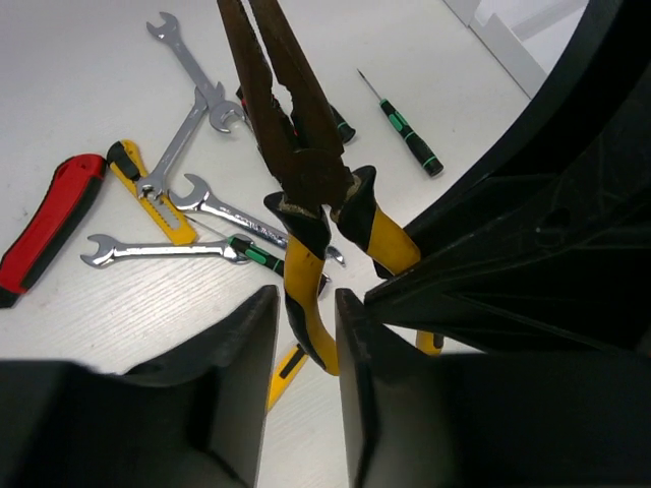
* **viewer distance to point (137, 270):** 365 mm
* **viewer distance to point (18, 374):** 33 mm
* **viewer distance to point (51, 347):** 343 mm
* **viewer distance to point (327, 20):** 448 mm
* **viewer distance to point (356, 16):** 453 mm
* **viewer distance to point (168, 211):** 377 mm
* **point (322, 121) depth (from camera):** 103 mm
